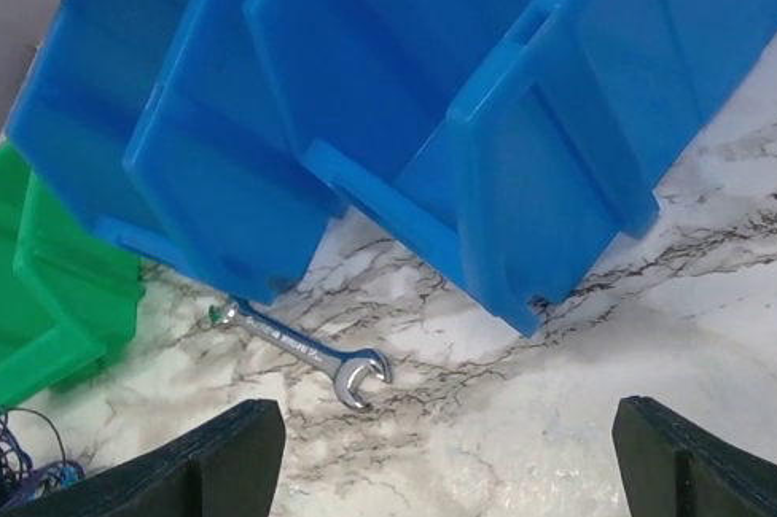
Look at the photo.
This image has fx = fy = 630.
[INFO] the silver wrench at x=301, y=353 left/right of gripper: left
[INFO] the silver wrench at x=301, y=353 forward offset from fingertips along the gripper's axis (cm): 11.9
